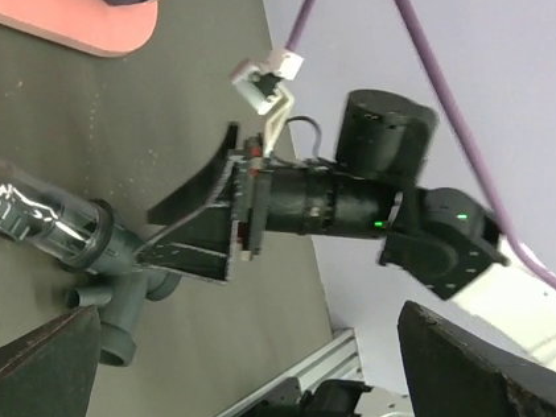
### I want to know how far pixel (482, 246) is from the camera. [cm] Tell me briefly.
In this image, the depth of pixel (482, 246) is roughly 38.8 cm.

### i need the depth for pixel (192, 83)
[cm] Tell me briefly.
In this image, the depth of pixel (192, 83) is roughly 66.9 cm.

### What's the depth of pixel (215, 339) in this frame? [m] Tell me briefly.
The camera sees pixel (215, 339) at a depth of 0.609 m.

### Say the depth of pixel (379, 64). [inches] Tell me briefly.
The estimated depth of pixel (379, 64) from the camera is 32.6 in.

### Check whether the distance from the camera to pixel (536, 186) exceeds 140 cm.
no

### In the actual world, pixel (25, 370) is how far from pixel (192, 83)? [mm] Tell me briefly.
The actual distance between pixel (25, 370) and pixel (192, 83) is close to 606 mm.

